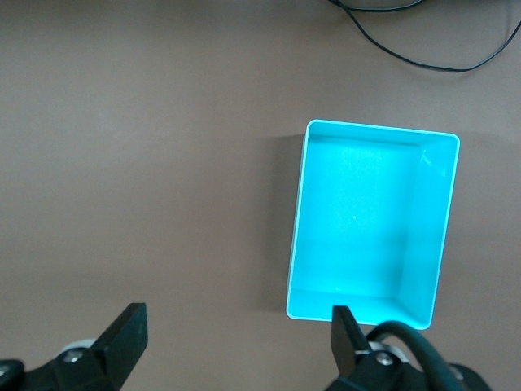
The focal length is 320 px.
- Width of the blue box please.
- Something like 249 mm.
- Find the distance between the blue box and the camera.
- Estimated at 589 mm.
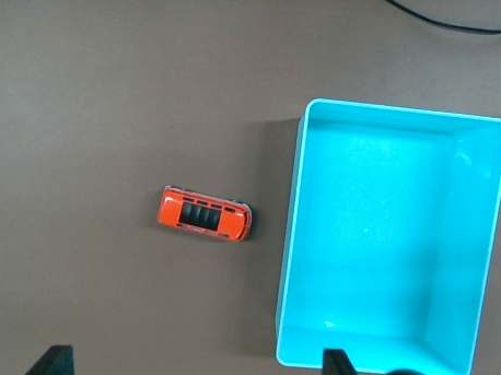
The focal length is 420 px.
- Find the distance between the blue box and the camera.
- Estimated at 589 mm.
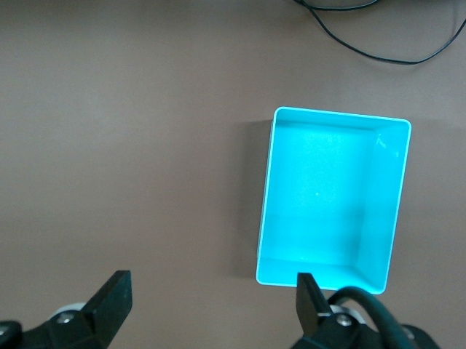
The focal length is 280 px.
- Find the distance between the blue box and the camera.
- Estimated at 589 mm.
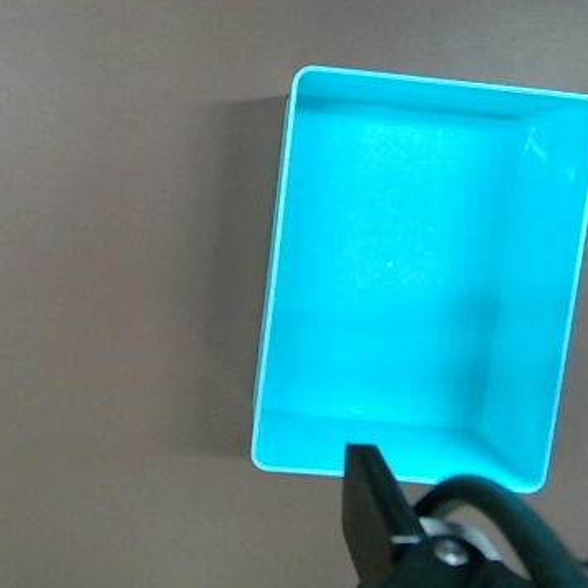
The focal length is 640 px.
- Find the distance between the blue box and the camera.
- Estimated at 589 mm.
